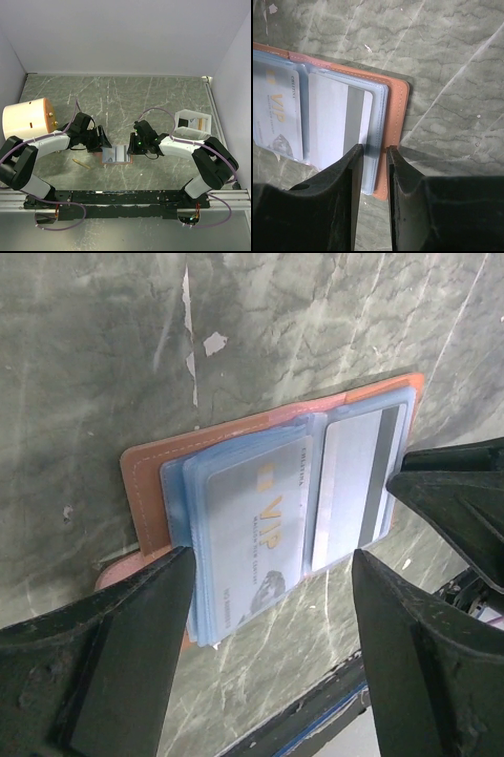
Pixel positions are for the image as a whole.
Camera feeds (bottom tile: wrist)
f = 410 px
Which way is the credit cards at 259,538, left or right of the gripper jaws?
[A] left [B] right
[A]
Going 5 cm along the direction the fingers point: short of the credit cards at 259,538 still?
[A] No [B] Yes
[A]
